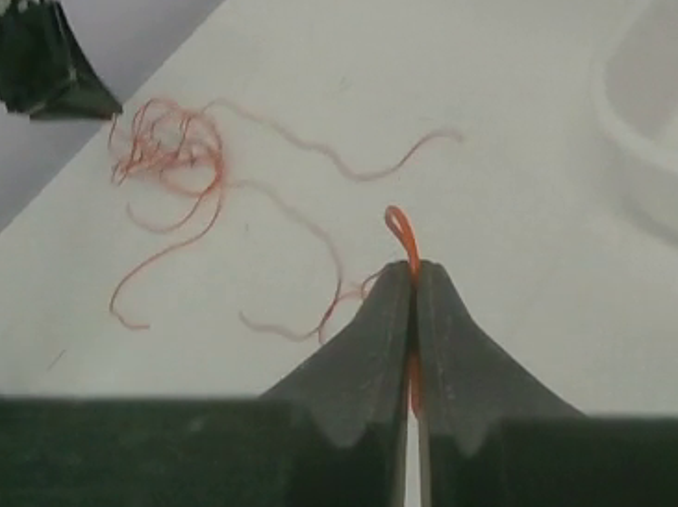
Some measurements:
Compute the depth of point 238,134 in camera coordinates.
Options: 3683 mm | 7753 mm | 1750 mm | 831 mm
831 mm
Do you think point 630,282 or point 286,113 is closer to the camera?
Options: point 286,113 | point 630,282
point 630,282
camera to point 286,326 distance pls
Options: 685 mm | 4216 mm | 2300 mm | 1255 mm
685 mm
Report the depth value at point 552,232.
Options: 316 mm | 632 mm
632 mm
How far into the scene is point 371,274, counting from the camera?
Options: 956 mm | 484 mm | 344 mm | 680 mm
680 mm
How far away from the viewer does point 304,261 sit?
Options: 714 mm | 1002 mm | 1973 mm | 1406 mm
714 mm
